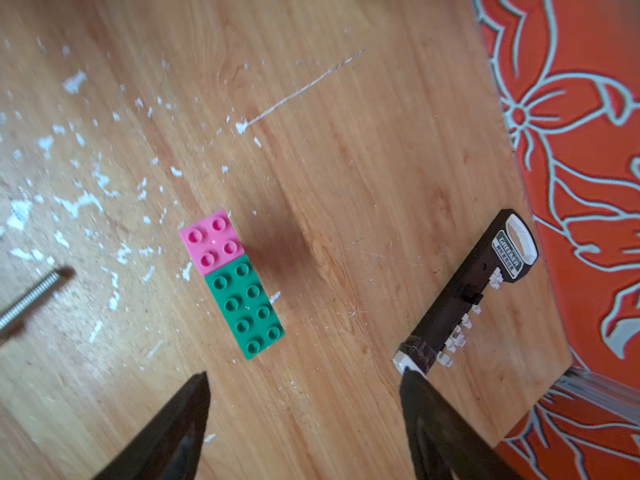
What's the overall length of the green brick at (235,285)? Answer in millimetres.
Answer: 62
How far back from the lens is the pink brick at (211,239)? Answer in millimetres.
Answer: 178
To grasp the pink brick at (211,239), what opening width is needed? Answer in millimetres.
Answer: 32
